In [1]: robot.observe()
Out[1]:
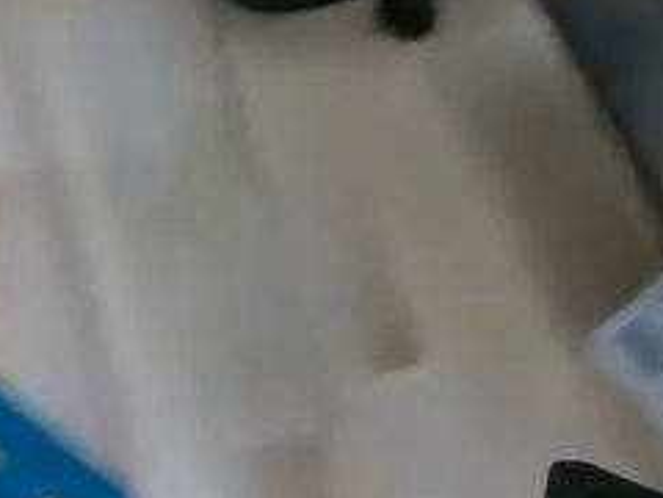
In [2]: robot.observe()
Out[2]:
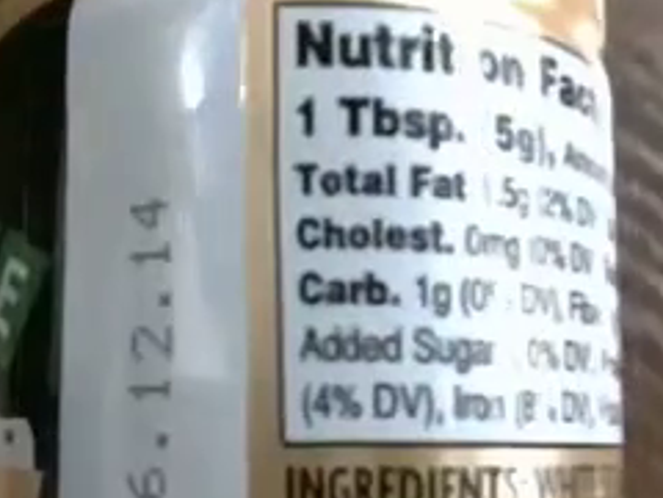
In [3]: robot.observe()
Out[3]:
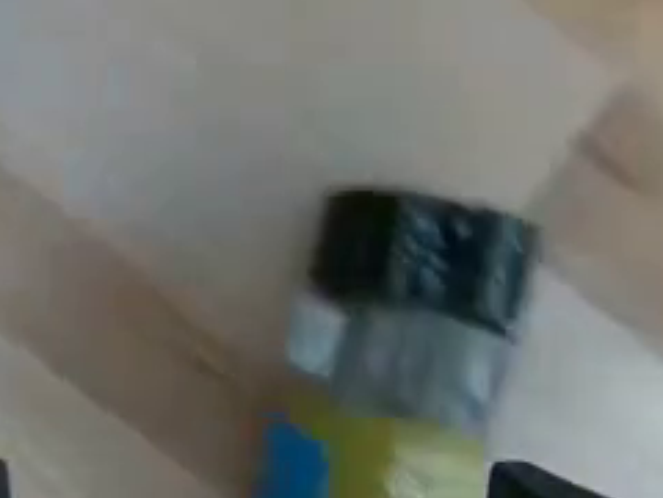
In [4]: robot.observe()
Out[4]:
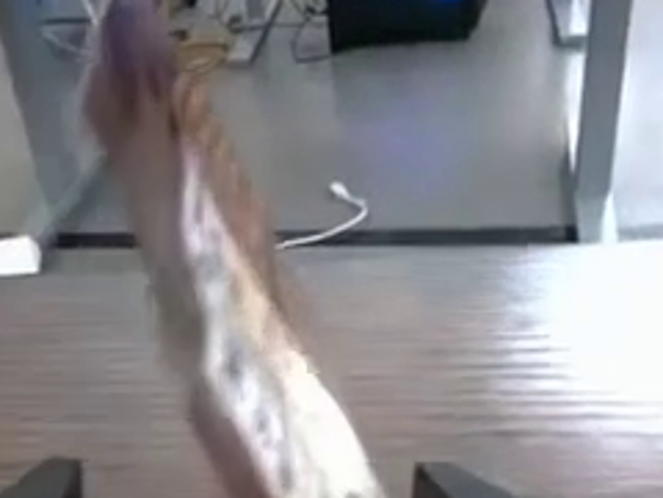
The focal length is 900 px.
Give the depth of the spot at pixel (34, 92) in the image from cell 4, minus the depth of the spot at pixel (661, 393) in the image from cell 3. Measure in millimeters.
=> 1804
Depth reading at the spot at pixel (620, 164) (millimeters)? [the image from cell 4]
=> 2214
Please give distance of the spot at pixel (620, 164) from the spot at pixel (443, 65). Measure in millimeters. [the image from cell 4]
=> 821
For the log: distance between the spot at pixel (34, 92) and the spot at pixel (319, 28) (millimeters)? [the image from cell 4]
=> 1401
